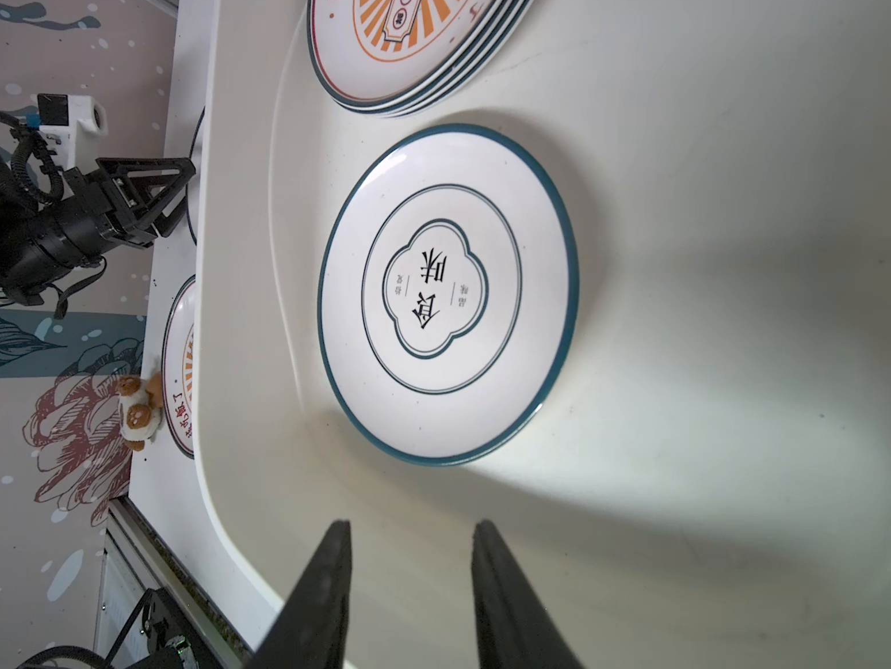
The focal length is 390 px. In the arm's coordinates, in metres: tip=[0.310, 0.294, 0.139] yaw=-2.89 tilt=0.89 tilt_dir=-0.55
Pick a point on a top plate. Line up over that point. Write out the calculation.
Top plate: at (392, 29)
Spot straight below the gripper: (568, 455)
Gap right in the picture ≈ -0.084 m
Gap up in the picture ≈ 0.236 m
Picture right, in the arm's axes = (cos(yaw), sin(yaw)) = (cos(-2.89), sin(-2.89)) = (-0.969, -0.249)
Picture up, in the arm's axes = (-sin(yaw), cos(yaw)) = (0.249, -0.969)
Move = gap right * picture right + gap up * picture up = -0.084 * (-0.969, -0.249) + 0.236 * (0.249, -0.969) = (0.140, -0.208) m
New position = tip + move = (0.310, 0.294) + (0.140, -0.208) = (0.450, 0.086) m
Distance to move = sqrt(0.140^2 + (-0.208)^2) = 0.251 m
Already lined up (within 0.02 m)? 0.251 >= 0.02, so no
